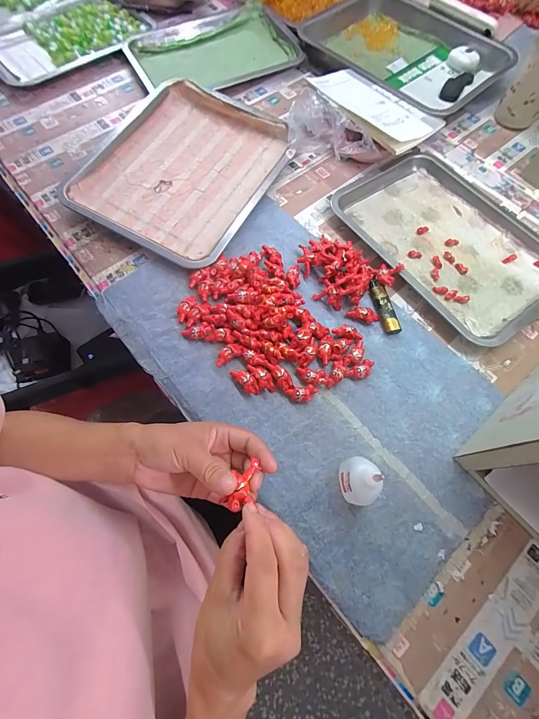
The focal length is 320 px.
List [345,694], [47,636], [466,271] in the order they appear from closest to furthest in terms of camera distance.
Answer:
[47,636] < [466,271] < [345,694]

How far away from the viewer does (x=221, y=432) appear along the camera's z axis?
324mm

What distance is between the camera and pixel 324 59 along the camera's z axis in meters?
0.62

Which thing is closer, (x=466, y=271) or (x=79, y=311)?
(x=466, y=271)

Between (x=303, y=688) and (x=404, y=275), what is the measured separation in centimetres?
103.5

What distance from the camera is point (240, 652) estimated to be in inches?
8.15

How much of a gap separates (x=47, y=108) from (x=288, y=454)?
2.370 feet

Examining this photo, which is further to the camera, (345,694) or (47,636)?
(345,694)

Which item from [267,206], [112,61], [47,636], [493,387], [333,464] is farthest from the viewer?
[112,61]

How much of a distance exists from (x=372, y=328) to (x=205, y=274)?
23.4cm

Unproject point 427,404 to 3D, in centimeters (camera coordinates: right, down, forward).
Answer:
(18.8, 5.4, 38.6)

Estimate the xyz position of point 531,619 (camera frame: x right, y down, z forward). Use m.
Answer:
(0.250, 0.248, 0.309)

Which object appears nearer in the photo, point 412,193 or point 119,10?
point 412,193

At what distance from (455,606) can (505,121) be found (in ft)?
2.43

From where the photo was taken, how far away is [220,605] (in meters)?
0.23

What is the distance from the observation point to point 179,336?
414 mm

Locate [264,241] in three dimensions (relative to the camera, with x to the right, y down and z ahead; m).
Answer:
(-0.007, -0.175, 0.479)

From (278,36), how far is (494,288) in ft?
2.15

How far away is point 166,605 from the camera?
325 millimetres

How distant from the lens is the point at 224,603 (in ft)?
0.76

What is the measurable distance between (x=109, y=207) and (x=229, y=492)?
45.0cm

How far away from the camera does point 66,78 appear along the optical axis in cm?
60.2

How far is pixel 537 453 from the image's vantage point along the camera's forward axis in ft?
0.85
